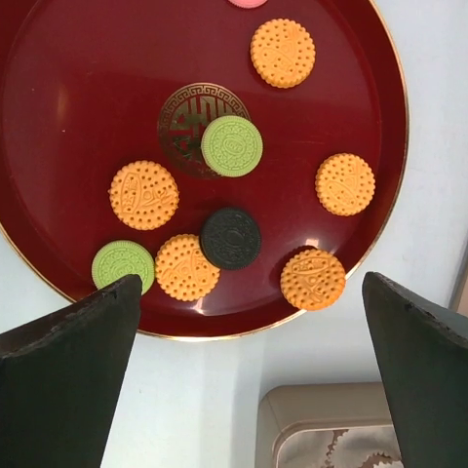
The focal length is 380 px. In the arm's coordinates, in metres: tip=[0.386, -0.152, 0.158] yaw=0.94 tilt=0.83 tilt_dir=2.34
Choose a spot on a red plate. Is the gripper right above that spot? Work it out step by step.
Red plate: at (38, 118)
Where the gripper would land: (221, 250)
Error right in the picture: about -0.126 m
Error up in the picture: about 0.094 m
Picture right, in the arm's axes = (cos(yaw), sin(yaw)) = (cos(0.94), sin(0.94)) = (0.590, 0.808)
Picture up, in the arm's axes = (-sin(yaw), cos(yaw)) = (-0.808, 0.590)
Move = error right * picture right + error up * picture up = -0.126 * (0.590, 0.808) + 0.094 * (-0.808, 0.590) = (-0.150, -0.046) m
Goal = tip + move = (0.386, -0.152) + (-0.150, -0.046) = (0.236, -0.198) m
Distance to move = sqrt((-0.150)^2 + (-0.046)^2) = 0.157 m
Lined up (within 0.02 m)? 0.157 >= 0.02, so no
